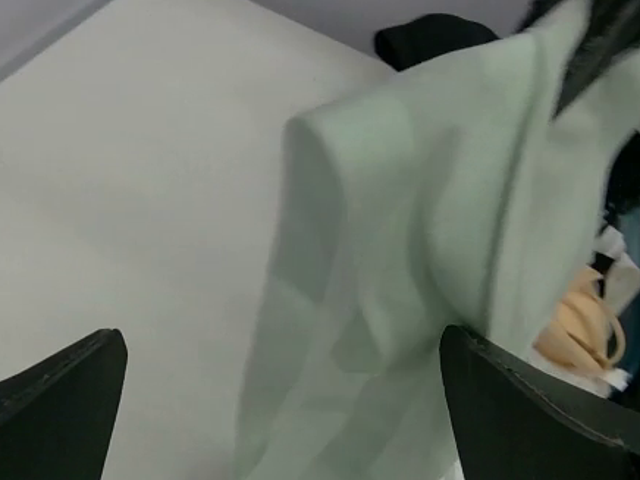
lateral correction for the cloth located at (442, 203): Right
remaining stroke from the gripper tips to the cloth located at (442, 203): 0.7 cm
